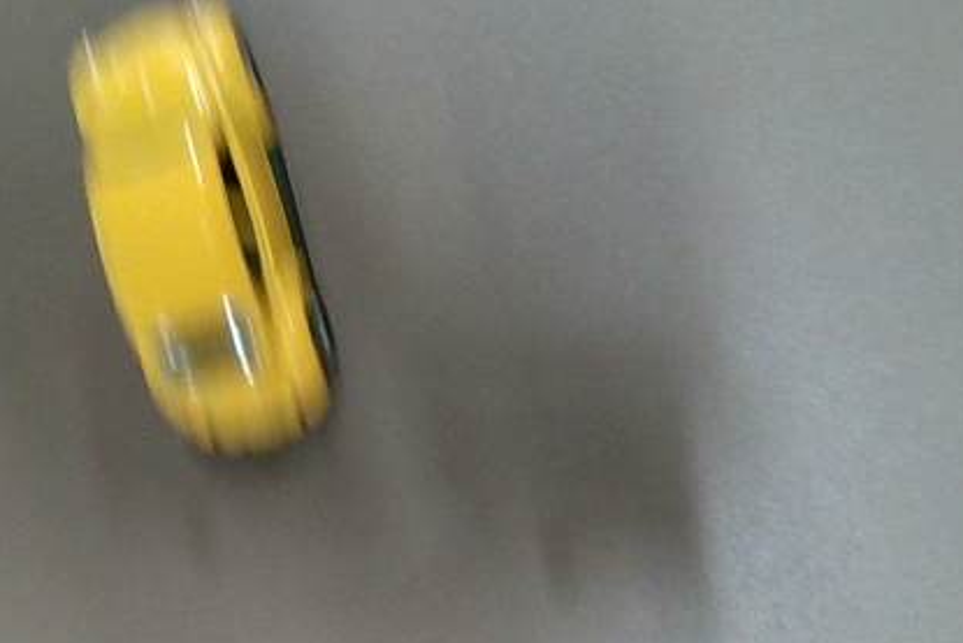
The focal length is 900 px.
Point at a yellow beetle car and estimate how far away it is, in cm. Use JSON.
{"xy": [200, 230], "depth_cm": 19.3}
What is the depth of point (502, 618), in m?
0.231
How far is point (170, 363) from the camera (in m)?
0.205
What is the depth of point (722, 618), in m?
0.219
